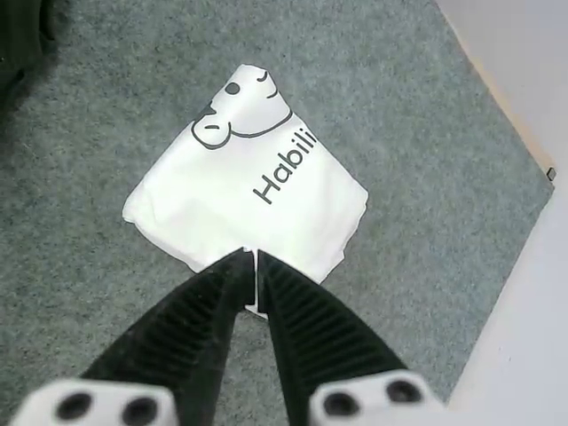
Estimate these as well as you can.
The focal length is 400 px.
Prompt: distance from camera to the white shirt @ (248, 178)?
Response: 299 mm.

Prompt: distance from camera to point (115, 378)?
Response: 80 mm.

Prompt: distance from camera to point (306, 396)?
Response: 79 mm.

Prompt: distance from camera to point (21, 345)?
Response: 259 mm.

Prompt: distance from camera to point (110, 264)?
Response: 279 mm.

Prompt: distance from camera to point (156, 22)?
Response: 279 mm.

